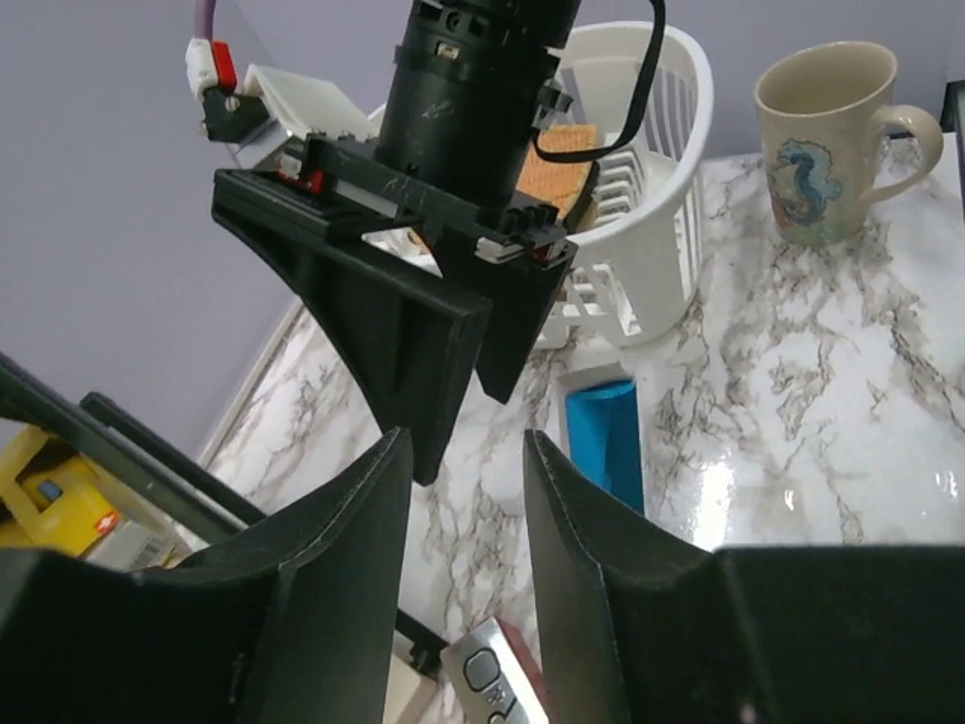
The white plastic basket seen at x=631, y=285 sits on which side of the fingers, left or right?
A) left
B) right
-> B)
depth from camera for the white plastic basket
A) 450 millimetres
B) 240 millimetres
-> A)
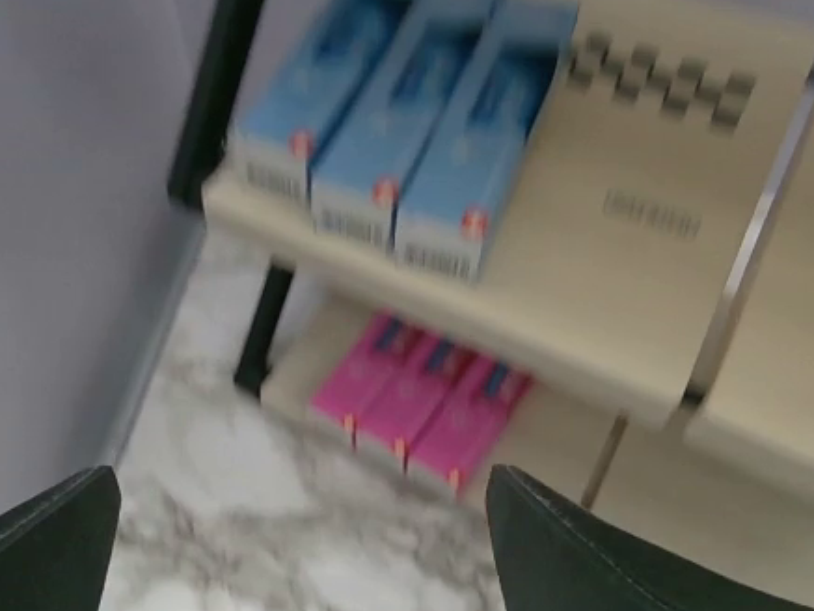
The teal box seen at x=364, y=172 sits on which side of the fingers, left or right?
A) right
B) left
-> A)
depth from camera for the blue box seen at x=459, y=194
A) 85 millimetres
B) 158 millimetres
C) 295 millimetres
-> C)
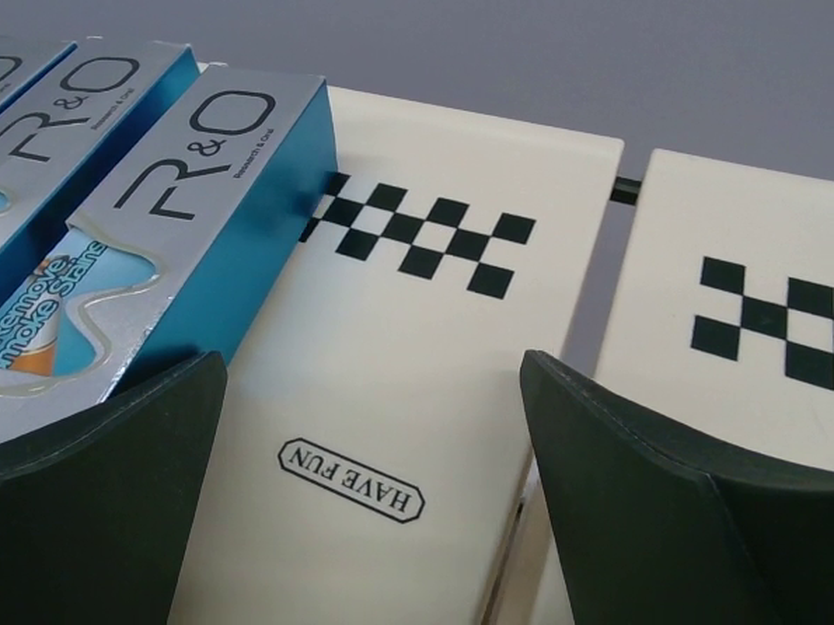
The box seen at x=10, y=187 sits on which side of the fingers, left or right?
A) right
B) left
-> B)
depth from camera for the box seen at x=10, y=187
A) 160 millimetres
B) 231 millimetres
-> A)
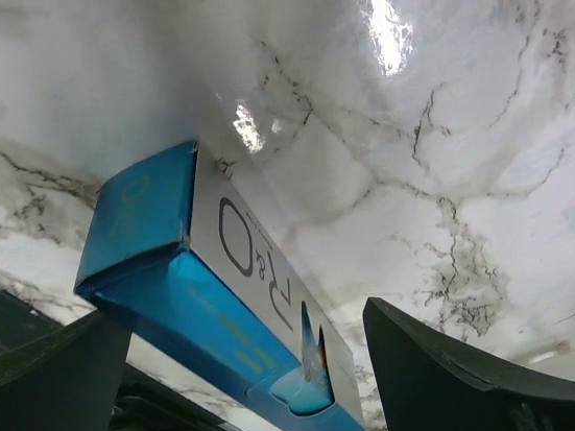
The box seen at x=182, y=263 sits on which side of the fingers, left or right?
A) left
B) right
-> A)
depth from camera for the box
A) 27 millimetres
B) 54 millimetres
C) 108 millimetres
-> C)
